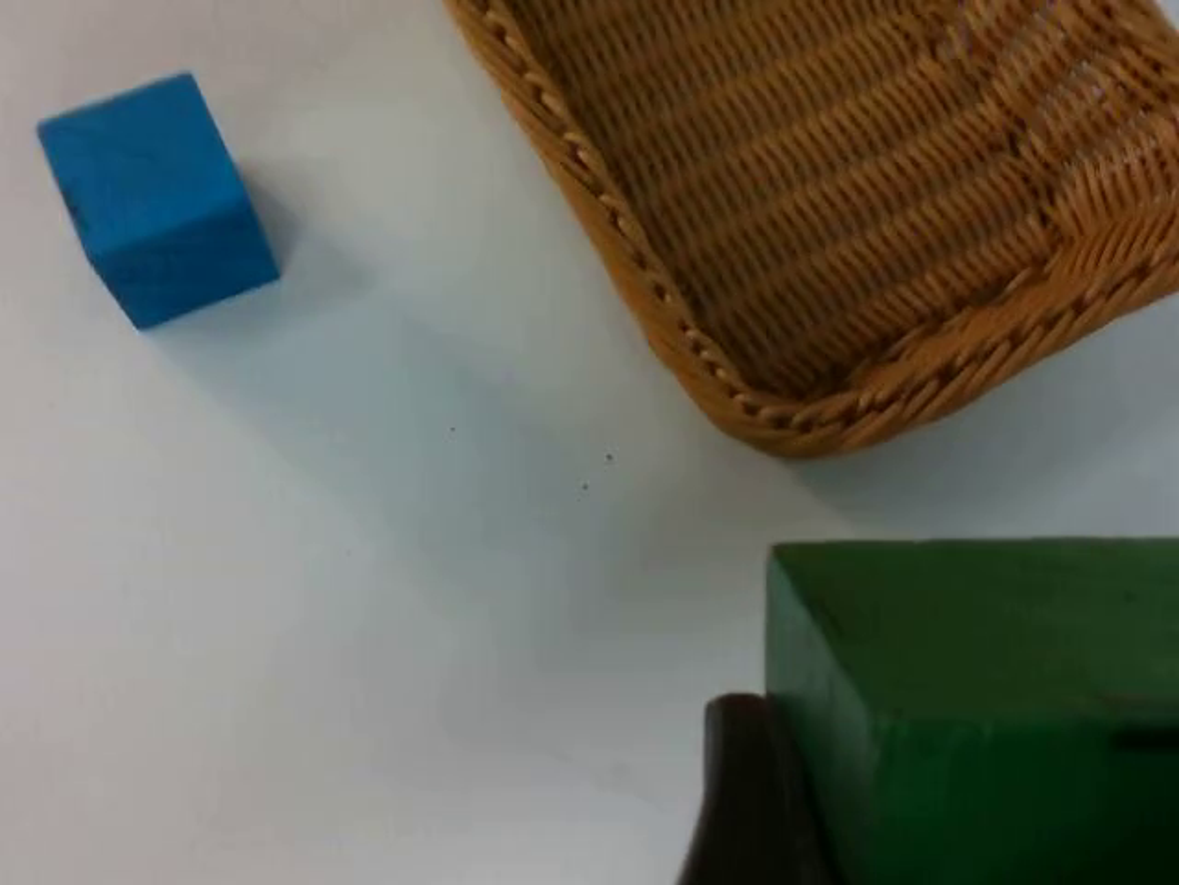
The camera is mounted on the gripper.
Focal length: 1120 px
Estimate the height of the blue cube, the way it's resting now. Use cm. 4.9 cm
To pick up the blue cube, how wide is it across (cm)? 4.8 cm
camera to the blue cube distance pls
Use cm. 32.8 cm
